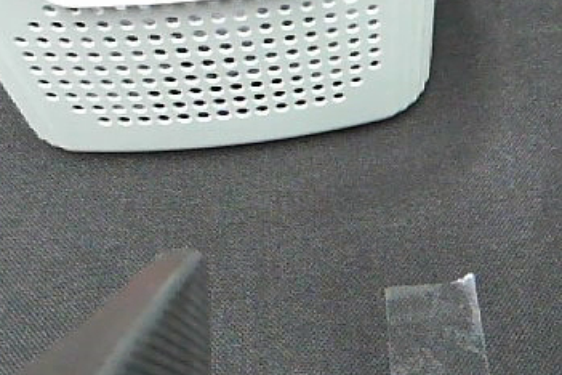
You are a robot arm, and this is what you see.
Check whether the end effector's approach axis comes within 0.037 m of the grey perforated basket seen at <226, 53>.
no
